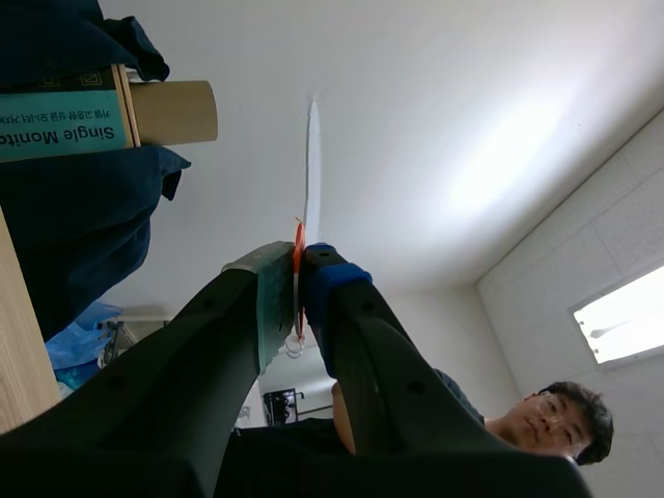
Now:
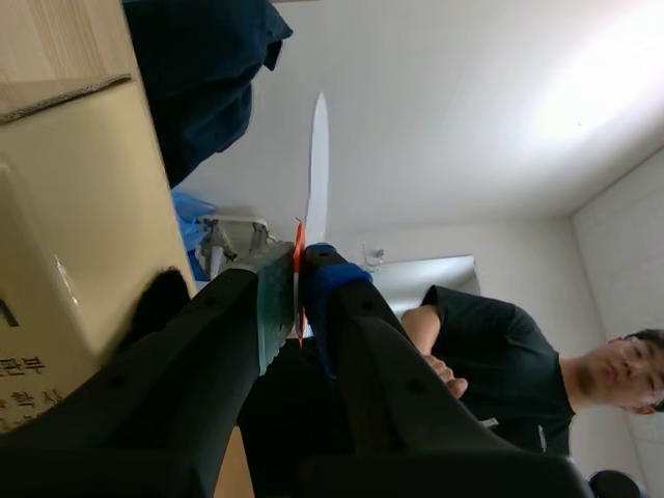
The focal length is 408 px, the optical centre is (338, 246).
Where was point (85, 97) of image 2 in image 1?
out of view
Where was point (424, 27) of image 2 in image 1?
[324, 136]
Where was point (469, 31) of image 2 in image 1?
[364, 138]
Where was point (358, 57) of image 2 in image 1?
[264, 162]
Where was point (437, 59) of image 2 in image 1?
[338, 161]
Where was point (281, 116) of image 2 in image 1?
[189, 217]
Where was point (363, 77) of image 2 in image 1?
[270, 178]
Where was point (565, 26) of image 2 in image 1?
[446, 133]
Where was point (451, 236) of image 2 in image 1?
hidden
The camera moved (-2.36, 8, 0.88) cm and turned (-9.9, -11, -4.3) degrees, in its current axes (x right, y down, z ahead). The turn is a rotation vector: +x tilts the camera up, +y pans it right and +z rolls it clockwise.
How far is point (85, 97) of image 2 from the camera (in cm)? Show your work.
Same point in image 1: out of view, so can't triangulate
Depth by eye ≈ 14.2 cm
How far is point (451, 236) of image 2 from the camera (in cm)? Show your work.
Same point in image 1: hidden, so can't triangulate
Depth by eye ≈ 255.5 cm
